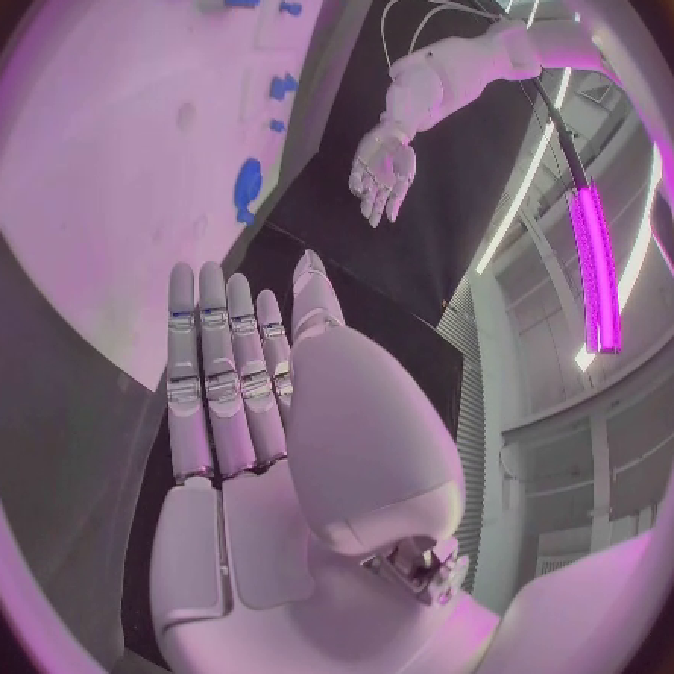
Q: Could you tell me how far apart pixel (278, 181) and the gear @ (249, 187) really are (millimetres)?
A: Best guess: 204 millimetres.
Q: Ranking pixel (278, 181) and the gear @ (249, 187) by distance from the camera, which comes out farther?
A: Pixel (278, 181) is further away.
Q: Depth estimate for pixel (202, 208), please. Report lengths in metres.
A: It's about 0.176 metres away.
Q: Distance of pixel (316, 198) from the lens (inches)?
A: I'd say 31.7 inches.
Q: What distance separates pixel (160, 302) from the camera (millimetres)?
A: About 164 millimetres from the camera.
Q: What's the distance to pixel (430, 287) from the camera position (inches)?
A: Looks like 43.2 inches.
